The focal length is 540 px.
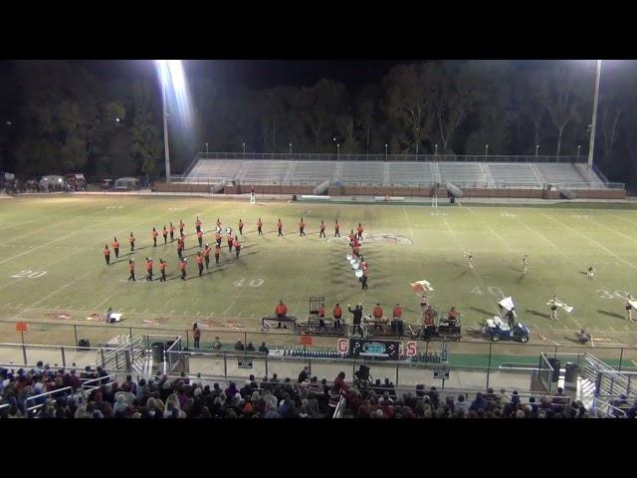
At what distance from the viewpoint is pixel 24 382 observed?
9242mm

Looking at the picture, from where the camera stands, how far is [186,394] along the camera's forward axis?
8.92m

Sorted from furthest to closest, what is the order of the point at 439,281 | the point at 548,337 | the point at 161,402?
the point at 439,281, the point at 548,337, the point at 161,402

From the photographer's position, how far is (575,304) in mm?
18562

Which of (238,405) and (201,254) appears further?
(201,254)

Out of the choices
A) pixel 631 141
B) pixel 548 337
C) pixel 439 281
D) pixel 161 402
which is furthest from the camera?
pixel 631 141

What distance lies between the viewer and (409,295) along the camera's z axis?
19797mm

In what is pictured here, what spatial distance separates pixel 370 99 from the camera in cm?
7300

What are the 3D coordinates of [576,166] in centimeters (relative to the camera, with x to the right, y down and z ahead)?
(2702, -755, 5700)

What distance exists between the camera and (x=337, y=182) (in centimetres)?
5544

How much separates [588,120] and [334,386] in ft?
214

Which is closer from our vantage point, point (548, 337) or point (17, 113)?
point (548, 337)

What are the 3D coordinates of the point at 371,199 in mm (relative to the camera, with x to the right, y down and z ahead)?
(4936, -3644, 50500)

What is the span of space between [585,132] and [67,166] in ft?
199

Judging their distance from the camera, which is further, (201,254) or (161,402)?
(201,254)

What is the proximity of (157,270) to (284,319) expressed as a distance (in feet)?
28.5

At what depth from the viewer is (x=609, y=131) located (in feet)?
206

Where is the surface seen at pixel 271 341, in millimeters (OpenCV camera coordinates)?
(-1343, 2898, 15477)

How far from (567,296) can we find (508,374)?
26.2 ft

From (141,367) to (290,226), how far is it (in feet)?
71.9

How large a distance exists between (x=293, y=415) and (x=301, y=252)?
714 inches

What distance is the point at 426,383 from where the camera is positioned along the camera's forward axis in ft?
39.8

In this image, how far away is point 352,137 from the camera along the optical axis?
72.2m
